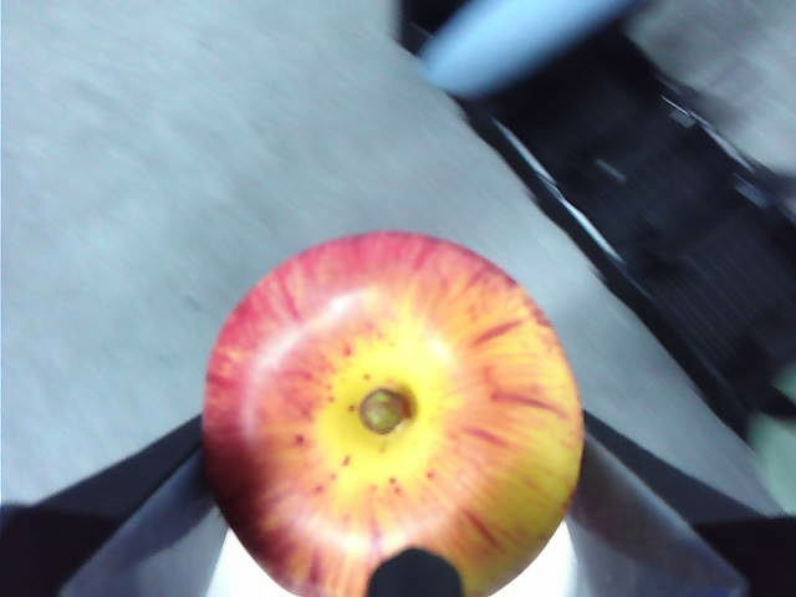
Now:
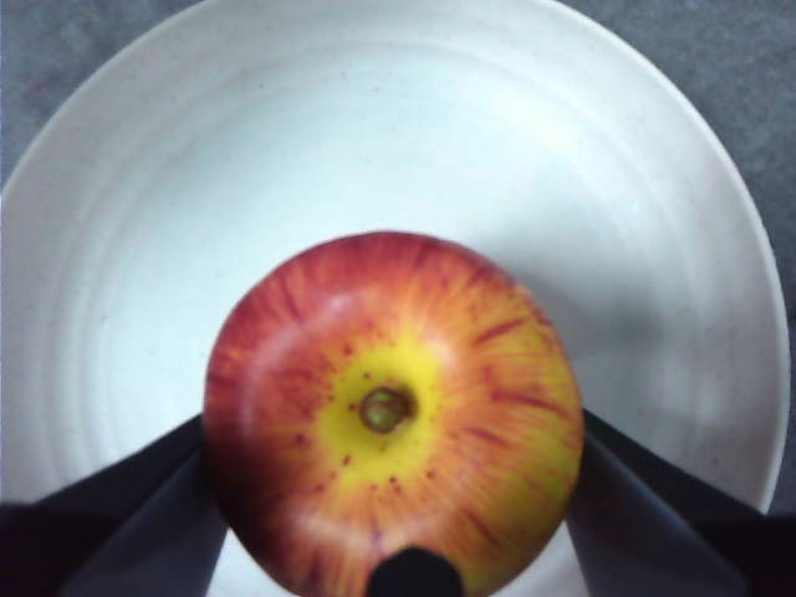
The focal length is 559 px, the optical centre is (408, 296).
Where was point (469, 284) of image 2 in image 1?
moved
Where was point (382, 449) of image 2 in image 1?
moved
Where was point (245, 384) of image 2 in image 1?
moved
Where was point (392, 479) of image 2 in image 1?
moved
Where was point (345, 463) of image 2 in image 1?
moved
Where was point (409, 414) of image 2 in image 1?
moved
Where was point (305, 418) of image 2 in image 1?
moved
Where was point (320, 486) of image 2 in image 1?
moved
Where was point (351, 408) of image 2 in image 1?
moved
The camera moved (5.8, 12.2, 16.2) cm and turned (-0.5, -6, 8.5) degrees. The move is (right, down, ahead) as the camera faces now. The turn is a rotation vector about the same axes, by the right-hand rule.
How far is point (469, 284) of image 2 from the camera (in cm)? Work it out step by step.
Same point in image 1: it moved, so can't triangulate
Estimated depth: about 9.1 cm
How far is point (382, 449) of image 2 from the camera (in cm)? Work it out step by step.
Same point in image 1: it moved, so can't triangulate
Estimated depth: about 8.6 cm
